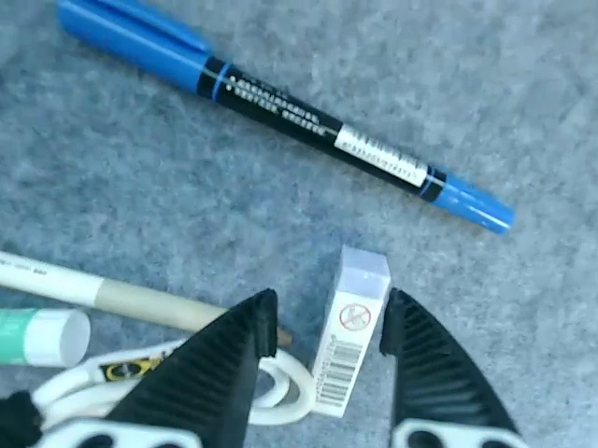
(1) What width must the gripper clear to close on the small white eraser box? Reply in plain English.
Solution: Just about 16 mm.
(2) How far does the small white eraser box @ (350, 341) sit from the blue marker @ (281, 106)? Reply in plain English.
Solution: My estimate is 77 mm.
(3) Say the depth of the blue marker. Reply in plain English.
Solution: The depth is 119 mm.
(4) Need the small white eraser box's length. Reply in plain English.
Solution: My estimate is 62 mm.
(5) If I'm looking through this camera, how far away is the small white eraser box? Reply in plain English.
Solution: Around 138 mm.
